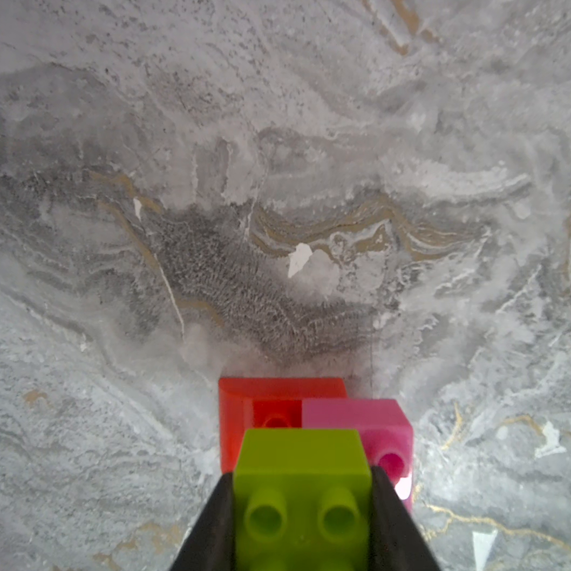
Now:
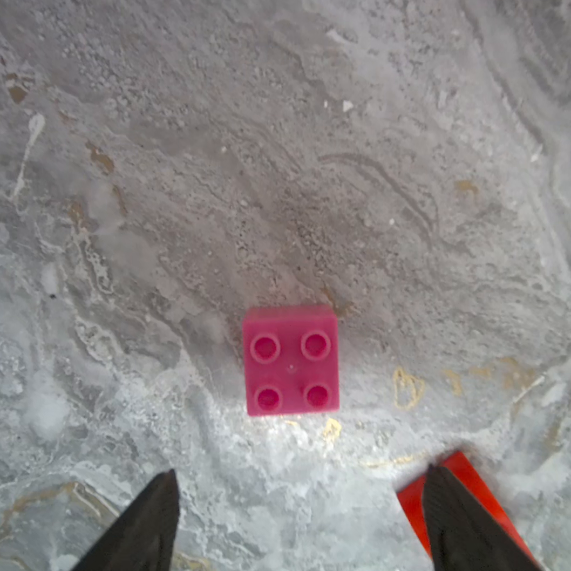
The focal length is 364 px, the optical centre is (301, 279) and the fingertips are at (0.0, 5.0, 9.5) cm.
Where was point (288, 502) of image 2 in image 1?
out of view
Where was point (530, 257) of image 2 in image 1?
[122, 430]
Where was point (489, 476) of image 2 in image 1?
out of view
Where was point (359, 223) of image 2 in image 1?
out of view
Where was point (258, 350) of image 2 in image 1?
out of view
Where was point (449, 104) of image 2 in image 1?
out of view
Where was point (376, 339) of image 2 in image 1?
[23, 552]
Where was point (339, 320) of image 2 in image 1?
out of view
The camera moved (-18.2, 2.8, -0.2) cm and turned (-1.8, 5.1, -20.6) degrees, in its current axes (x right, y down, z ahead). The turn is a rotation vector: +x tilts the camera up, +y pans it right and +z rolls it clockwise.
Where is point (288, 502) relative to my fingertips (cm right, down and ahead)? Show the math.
Match in image 1: out of view, so can't triangulate
Depth by eye ≈ 14.5 cm
Right of the camera ≈ -0.5 cm
Down from the camera ≈ 8.3 cm
From the fingertips = (right, down, depth) - fingertips = (-0.5, 8.3, 14.5) - (0.0, 5.0, 9.5) = (-0.5, 3.3, 5.0) cm
Would the fingertips close on that exact spot? no
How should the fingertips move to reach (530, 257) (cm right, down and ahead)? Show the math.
Match in image 1: (122, 430)
Lens distortion: small
Without the rotation = (122, 430) rotated by (1.8, -5.1, 20.6) degrees = (40, 344)
Parallax in x = 40 - 530 = -490 px
Pixels from centre = 40 - 301 = -261 px
Depth = (focal length · move right - pixels from centre · move ahead) / parallax = (364 · (-18.2) - (-261) · (-0.2)) / (-490) = (-6624.8 - 52.2) / (-490) = -6677 / (-490) = 13.6 cm
Right of the camera = (x - centre x) · depth / focal length = (530 - 301) · 13.6 / 364 = 8.6 cm
Down from the camera = (y - centre y) · depth / focal length = (257 - 279) · 13.6 / 364 = -0.8 cm
From the fingertips = (right, down, depth) - fingertips = (8.6, -0.8, 13.6) - (0.0, 5.0, 9.5) = (8.6, -5.8, 4.1) cm
Would the fingertips close on that exact spot? no
